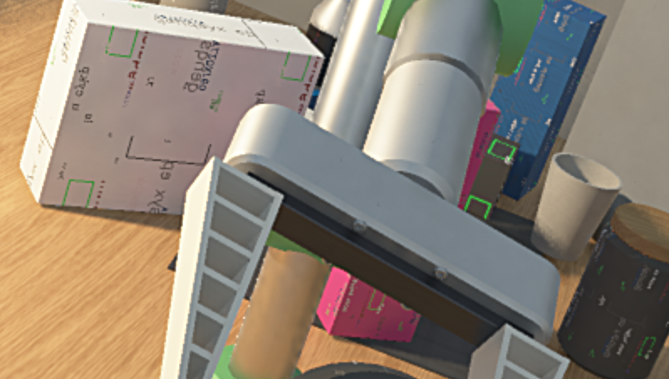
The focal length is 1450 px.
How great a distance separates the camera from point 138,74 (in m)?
1.12

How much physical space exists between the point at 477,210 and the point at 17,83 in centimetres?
45.3

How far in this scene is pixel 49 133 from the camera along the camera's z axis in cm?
113.5

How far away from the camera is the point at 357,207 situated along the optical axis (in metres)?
0.51

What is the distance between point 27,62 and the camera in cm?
139.7

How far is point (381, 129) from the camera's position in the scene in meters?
0.55

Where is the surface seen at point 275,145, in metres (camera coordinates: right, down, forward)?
(-0.020, -0.015, 0.504)

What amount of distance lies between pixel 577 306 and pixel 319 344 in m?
0.23

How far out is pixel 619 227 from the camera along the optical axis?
1.16m

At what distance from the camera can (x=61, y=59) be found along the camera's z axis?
3.696 ft

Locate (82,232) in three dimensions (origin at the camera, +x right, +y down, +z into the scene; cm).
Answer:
(-19.6, 3.3, 113.4)

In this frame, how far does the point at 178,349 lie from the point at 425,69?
0.17 m

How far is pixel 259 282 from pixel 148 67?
26.5 centimetres

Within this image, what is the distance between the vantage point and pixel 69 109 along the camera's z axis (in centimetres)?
111.4

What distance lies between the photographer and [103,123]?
1132 millimetres

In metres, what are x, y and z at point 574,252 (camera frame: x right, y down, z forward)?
(0.228, 0.060, 1.376)
